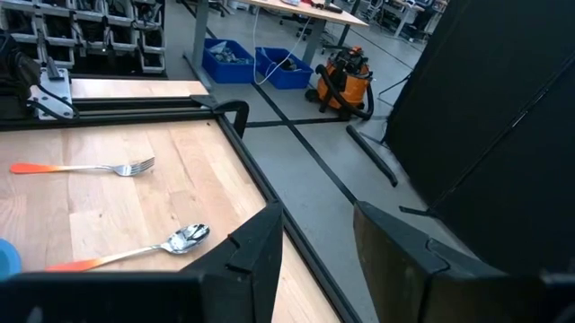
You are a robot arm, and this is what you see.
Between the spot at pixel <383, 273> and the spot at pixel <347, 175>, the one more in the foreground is the spot at pixel <383, 273>.
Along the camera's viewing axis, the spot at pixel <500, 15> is 6 feet out.
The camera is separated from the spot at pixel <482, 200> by 6 feet.
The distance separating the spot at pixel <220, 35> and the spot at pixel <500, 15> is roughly 9 feet.
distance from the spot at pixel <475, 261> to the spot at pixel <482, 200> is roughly 7 feet
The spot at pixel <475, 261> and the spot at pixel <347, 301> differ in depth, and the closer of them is the spot at pixel <475, 261>.
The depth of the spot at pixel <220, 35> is 11 feet.
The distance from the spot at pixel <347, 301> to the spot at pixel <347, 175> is 6 feet.
